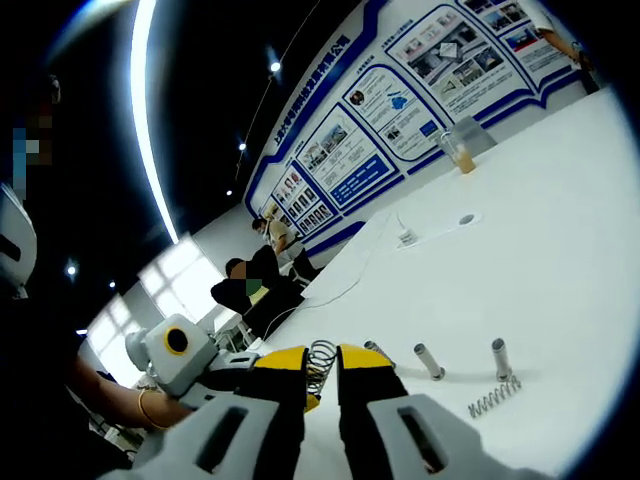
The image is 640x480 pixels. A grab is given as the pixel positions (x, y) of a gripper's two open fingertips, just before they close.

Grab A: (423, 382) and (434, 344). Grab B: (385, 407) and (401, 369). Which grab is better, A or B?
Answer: A

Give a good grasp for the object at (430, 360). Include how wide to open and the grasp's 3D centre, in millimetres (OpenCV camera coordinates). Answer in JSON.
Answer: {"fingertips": [[427, 376], [430, 350]], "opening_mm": 33, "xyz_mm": [109, 119, 173]}

